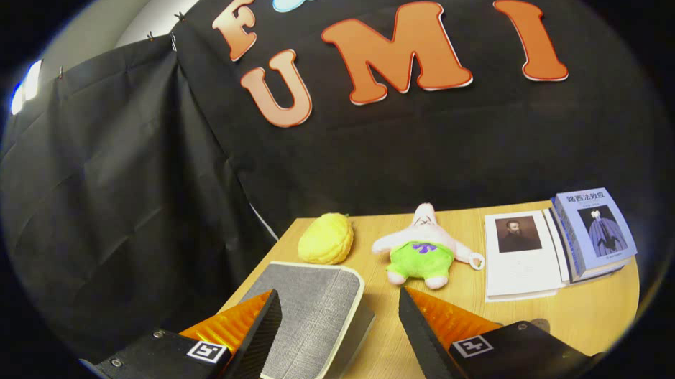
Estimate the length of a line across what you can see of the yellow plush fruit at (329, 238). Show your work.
Physical span ~ 15.2 cm
Edges: (300, 238), (354, 238)
Span in the image = 354 - 300 = 54 px
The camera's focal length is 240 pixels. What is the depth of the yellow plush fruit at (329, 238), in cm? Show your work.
Depth = focal length * physical span / span in the image = 240 * 15.2 / 54 = 67.6 cm
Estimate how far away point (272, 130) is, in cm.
90.5
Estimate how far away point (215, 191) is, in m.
1.015
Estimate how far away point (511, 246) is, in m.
0.433
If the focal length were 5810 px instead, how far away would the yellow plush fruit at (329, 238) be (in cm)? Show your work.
Depth = focal length * physical span / span in the image = 5810 * 15.2 / 54 = 1635.4 cm
